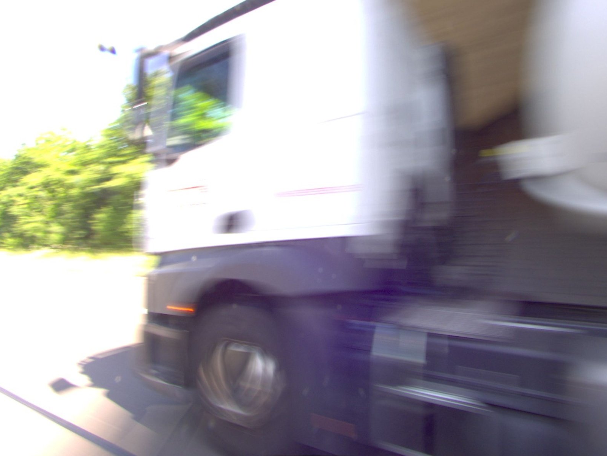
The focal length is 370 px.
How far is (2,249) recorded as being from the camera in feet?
107

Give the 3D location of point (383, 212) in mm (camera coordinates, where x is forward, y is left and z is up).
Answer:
(2015, -435, 82)

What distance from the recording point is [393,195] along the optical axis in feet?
6.54

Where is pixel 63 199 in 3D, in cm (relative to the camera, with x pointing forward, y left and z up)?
(2830, 1798, 203)

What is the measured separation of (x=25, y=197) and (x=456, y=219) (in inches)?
1557

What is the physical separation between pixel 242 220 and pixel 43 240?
31.7 meters

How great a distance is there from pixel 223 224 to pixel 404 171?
4.53ft

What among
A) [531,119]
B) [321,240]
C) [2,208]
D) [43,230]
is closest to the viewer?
[321,240]

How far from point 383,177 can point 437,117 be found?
0.39 metres

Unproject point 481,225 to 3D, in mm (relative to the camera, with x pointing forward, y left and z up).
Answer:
(1758, -847, 10)

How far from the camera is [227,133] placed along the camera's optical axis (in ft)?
8.29

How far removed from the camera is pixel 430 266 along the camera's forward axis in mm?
1831

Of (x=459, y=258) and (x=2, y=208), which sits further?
(x=2, y=208)

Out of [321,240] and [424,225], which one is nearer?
[424,225]

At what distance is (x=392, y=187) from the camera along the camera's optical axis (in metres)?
1.98

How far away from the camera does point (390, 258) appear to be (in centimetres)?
188

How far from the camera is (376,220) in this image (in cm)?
206

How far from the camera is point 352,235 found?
2.13 metres

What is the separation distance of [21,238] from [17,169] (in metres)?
5.90

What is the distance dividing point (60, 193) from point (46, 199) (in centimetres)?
145

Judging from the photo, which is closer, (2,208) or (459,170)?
(459,170)

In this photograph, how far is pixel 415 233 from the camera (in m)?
1.93

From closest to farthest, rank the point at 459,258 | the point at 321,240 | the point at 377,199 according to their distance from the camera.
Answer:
the point at 459,258
the point at 377,199
the point at 321,240
